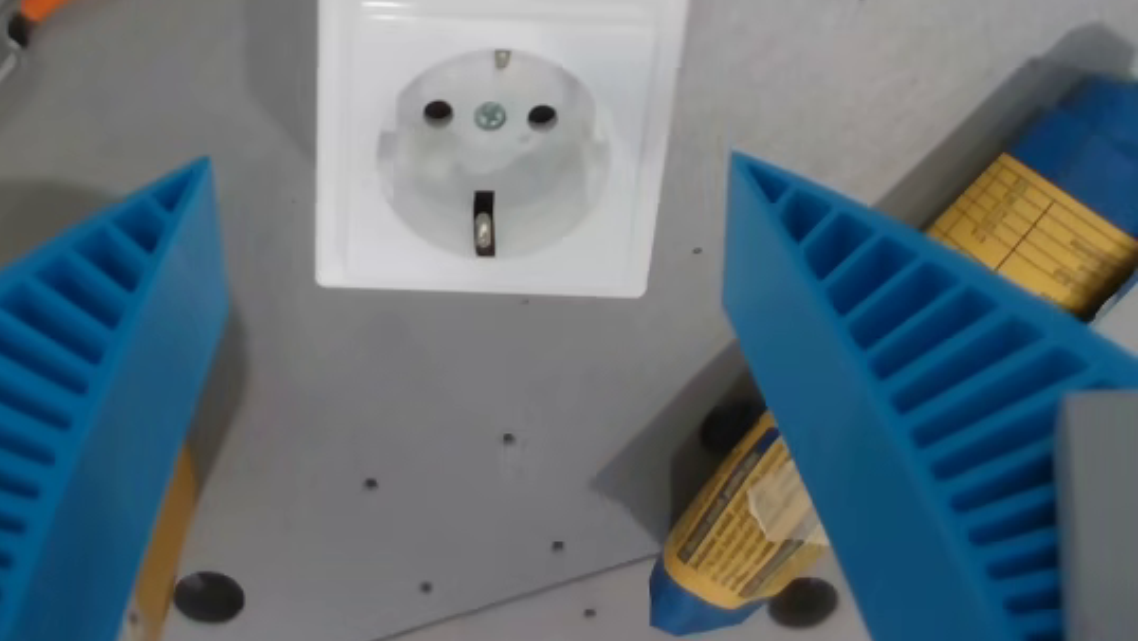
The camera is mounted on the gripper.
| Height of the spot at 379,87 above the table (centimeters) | 4.8 |
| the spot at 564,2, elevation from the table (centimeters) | 4.6 |
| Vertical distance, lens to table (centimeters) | 24.5 |
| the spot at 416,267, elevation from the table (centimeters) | 5.0 |
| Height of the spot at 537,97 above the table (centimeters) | 3.4 |
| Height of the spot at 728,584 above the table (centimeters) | 3.3 |
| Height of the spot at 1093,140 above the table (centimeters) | 2.2 |
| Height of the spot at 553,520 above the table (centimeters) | 0.0 |
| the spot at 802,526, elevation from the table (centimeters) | 3.2 |
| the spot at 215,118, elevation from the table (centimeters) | 0.0 |
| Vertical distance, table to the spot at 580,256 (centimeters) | 5.0 |
